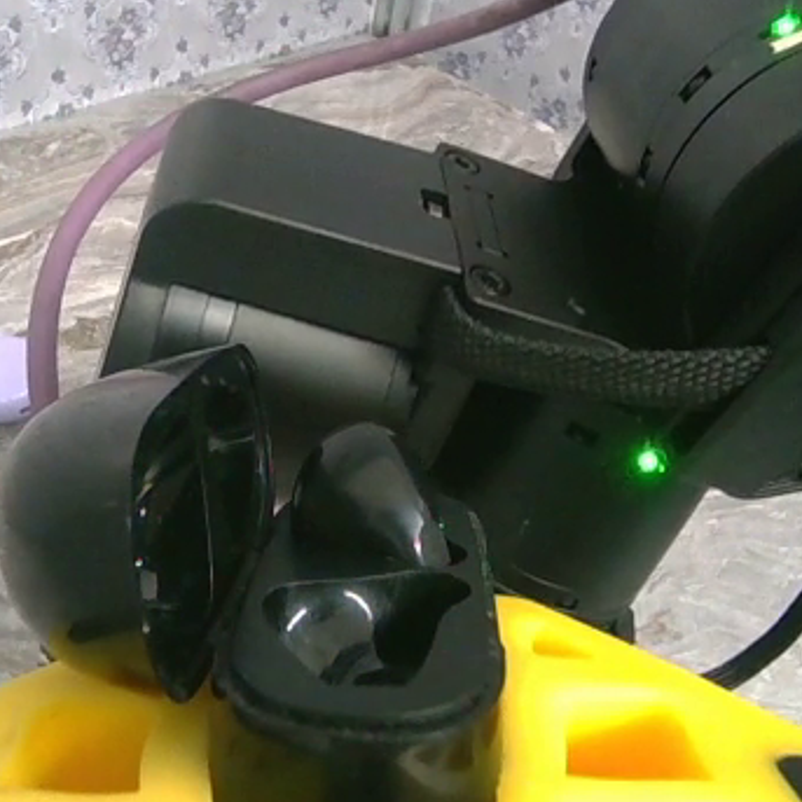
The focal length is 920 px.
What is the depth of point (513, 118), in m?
0.770
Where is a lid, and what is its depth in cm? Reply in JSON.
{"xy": [134, 487], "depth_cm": 5.9}
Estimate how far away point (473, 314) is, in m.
0.143
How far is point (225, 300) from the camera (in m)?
0.148
